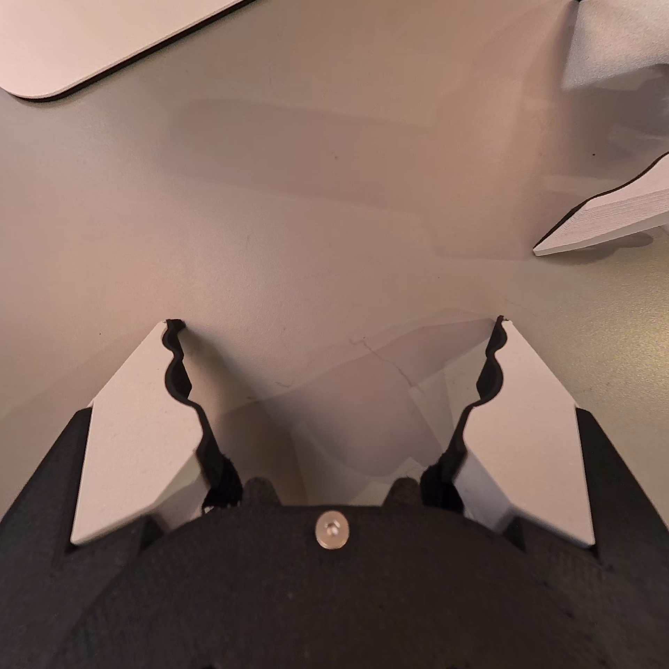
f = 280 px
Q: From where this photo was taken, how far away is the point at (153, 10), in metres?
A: 0.161 metres
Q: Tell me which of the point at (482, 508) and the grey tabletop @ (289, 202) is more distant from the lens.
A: the grey tabletop @ (289, 202)
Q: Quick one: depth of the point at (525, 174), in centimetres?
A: 15.0 centimetres
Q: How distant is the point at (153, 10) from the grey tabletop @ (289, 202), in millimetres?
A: 142 millimetres
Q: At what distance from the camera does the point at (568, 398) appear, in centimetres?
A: 8.0 centimetres
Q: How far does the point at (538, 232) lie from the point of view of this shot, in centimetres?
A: 14.6 centimetres
